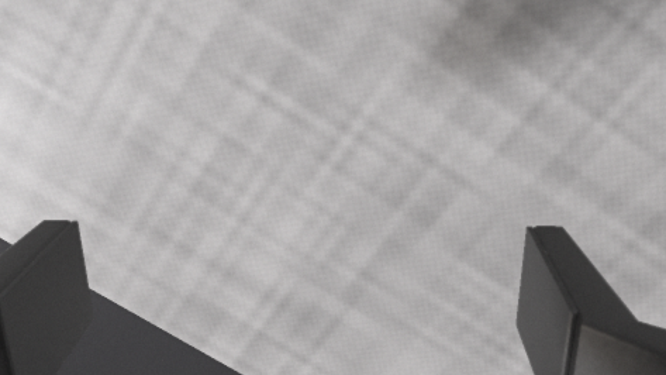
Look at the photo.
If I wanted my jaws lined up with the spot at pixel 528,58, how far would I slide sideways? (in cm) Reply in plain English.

It comes to 4.7 cm to the right.

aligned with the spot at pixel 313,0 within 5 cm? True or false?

True

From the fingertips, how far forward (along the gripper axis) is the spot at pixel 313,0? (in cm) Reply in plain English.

5.3 cm.

